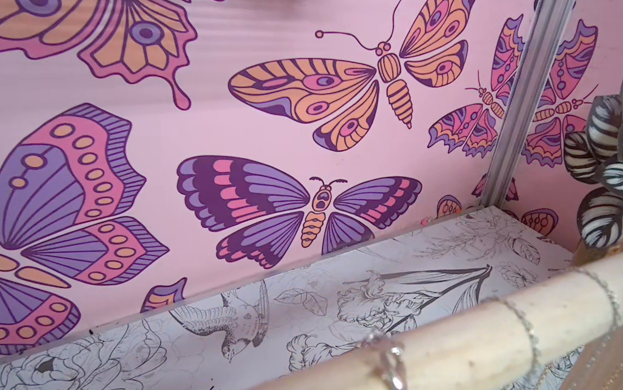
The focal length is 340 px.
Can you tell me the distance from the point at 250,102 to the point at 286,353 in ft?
0.836

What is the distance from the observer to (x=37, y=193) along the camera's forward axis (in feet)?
1.128

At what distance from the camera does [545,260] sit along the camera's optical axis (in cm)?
48.9

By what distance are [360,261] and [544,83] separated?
1.399 feet

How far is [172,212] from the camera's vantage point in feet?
1.319

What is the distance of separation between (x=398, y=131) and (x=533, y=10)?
29.2 cm

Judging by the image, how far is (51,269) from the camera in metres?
0.371

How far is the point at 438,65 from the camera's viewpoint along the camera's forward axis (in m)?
0.485

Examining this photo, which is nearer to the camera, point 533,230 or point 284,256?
point 284,256

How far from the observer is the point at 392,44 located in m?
0.439

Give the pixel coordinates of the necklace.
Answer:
[394, 386]

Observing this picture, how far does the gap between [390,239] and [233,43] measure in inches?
13.13

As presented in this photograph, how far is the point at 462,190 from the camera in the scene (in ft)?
2.043

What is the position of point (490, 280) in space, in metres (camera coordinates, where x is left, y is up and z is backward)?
(-0.256, -0.114, -0.449)

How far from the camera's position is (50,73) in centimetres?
31.7

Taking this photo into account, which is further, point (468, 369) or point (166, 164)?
point (166, 164)

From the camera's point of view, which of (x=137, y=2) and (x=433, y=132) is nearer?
(x=137, y=2)

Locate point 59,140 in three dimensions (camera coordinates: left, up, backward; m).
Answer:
(0.216, 0.042, -0.336)
